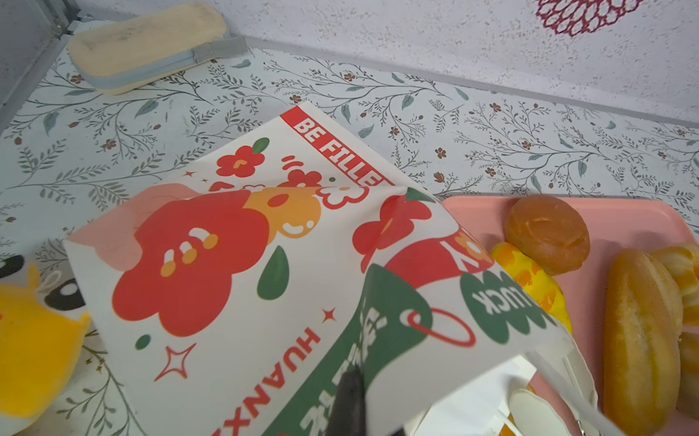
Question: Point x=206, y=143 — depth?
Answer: 38.8 cm

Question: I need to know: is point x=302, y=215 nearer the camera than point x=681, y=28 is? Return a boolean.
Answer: true

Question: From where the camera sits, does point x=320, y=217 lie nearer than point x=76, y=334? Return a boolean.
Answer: true

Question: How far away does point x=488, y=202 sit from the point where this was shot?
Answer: 40.1 cm

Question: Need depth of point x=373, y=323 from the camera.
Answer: 8.6 cm

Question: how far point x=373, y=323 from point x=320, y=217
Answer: 7.6 cm

